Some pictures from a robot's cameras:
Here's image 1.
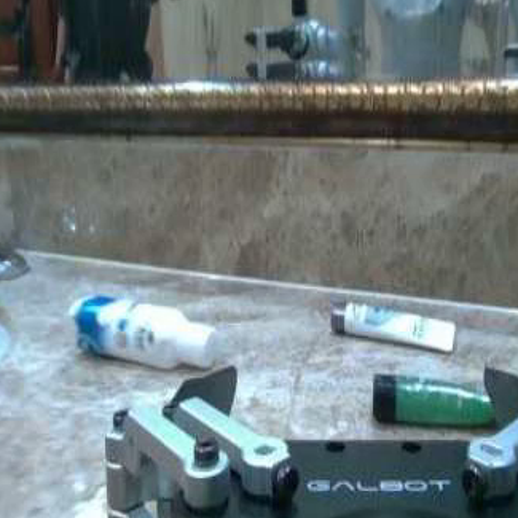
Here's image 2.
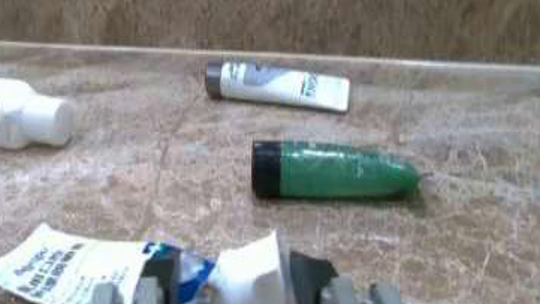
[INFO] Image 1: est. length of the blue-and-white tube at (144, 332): 0.137 m
